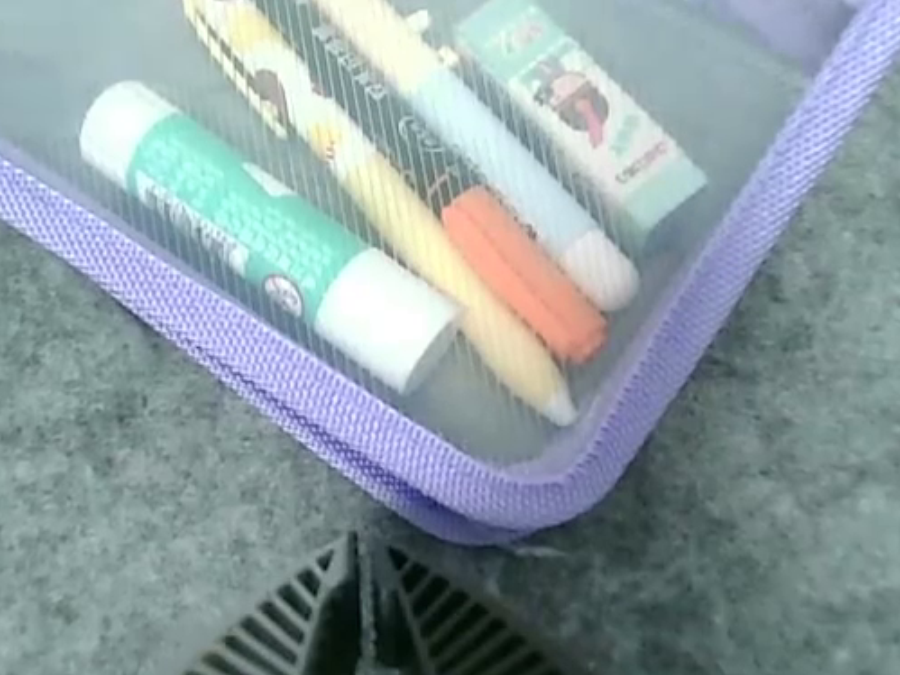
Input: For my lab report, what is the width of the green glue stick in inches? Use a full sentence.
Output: Measured across, the green glue stick comes to 0.8 in.
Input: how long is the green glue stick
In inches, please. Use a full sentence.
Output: Based on the photo, the length of the green glue stick is estimated at 3.3 in.
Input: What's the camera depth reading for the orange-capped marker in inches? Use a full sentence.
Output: The image puts the orange-capped marker at a depth of 6.6 in.
